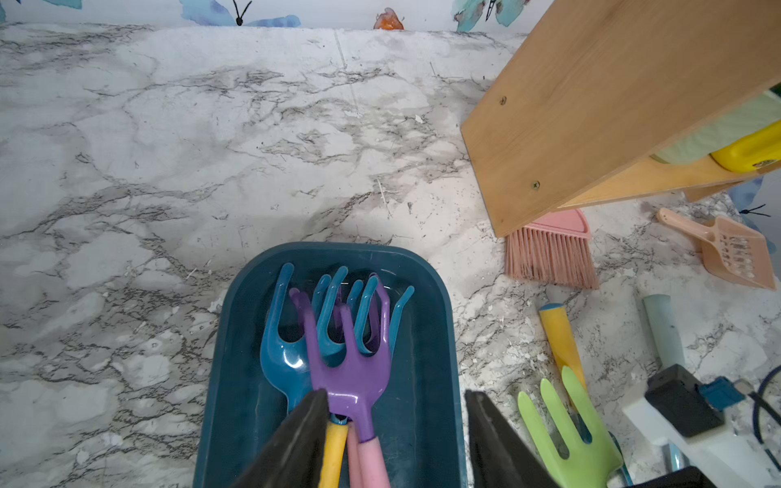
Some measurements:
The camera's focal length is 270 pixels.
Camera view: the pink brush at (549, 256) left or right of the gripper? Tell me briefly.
Hmm, right.
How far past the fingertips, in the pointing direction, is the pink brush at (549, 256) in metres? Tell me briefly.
Estimated 0.228 m.
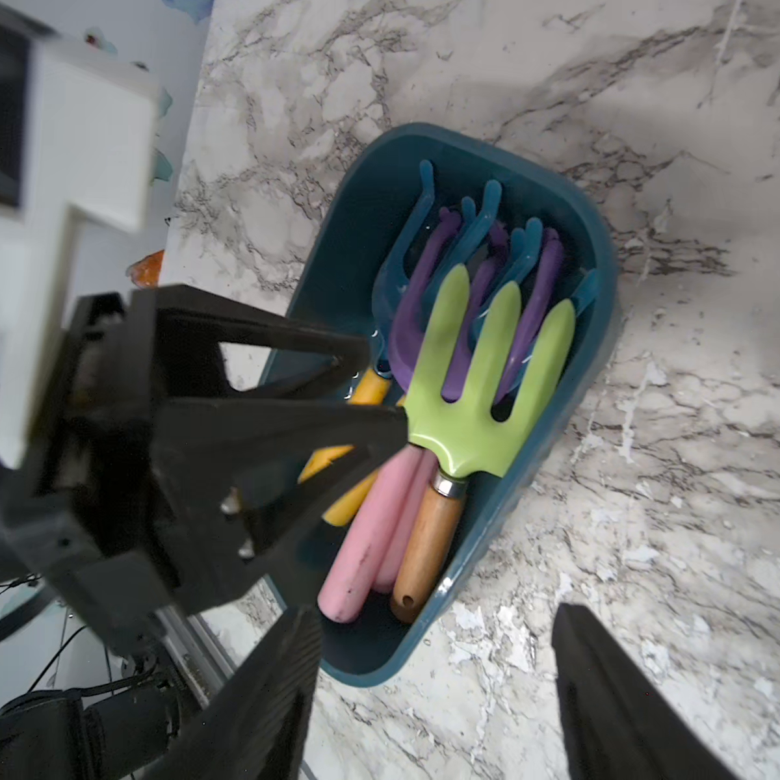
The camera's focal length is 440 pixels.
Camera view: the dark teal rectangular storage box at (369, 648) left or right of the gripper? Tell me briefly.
Hmm, left.
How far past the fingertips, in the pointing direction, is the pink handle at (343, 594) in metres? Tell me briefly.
Estimated 0.104 m.
